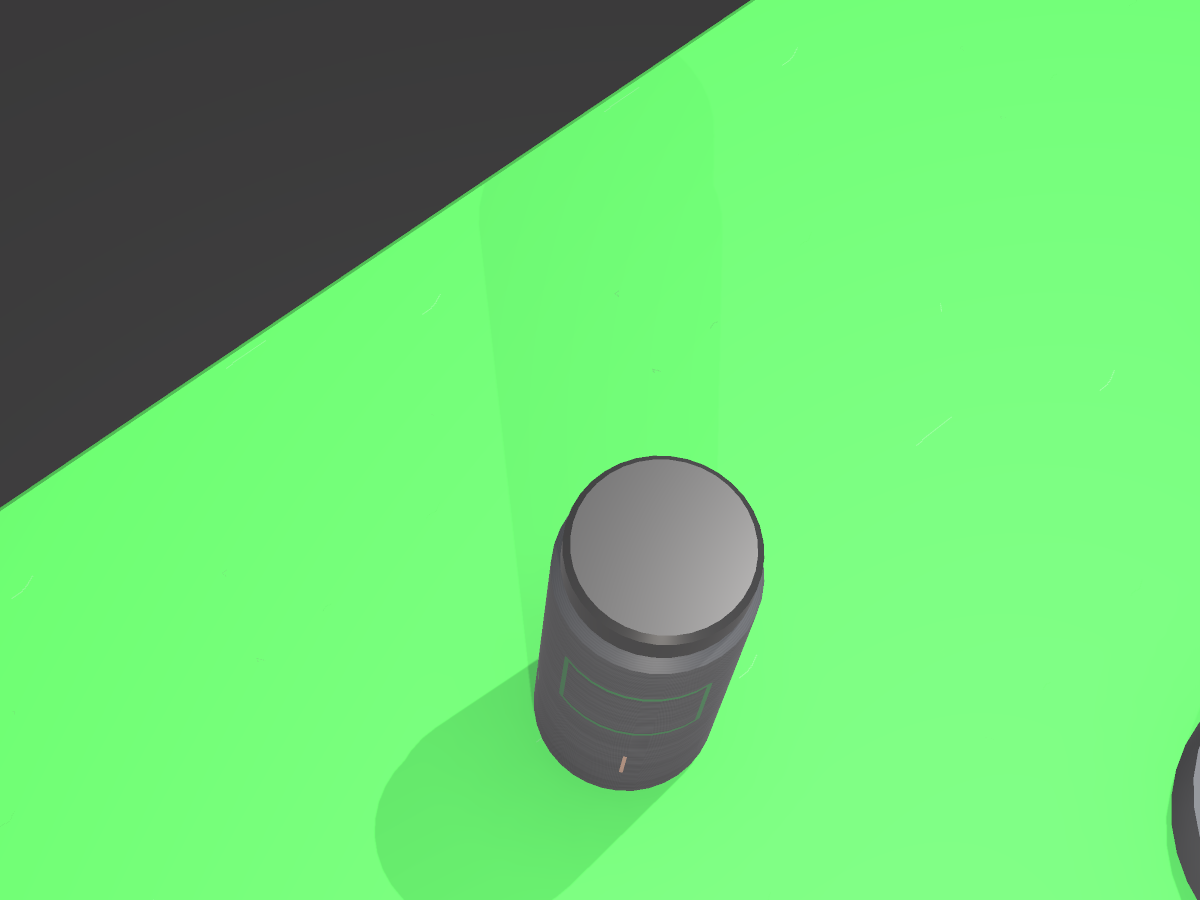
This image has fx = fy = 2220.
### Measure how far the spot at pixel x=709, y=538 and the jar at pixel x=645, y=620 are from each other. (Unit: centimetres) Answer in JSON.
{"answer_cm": 3.0}

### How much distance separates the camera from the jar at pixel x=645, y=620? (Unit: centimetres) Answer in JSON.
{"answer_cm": 59.3}

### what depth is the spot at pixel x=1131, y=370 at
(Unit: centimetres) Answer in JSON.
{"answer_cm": 80.3}

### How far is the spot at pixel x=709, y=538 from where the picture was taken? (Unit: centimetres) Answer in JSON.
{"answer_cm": 60.3}

